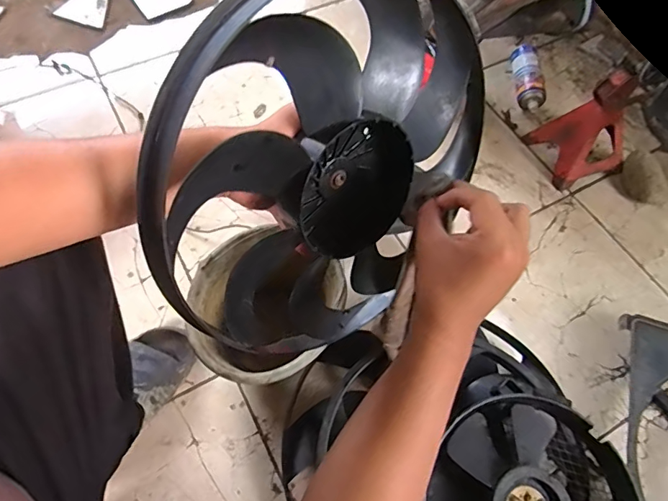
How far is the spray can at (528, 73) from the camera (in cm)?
113.6
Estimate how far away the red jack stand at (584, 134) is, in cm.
97.1
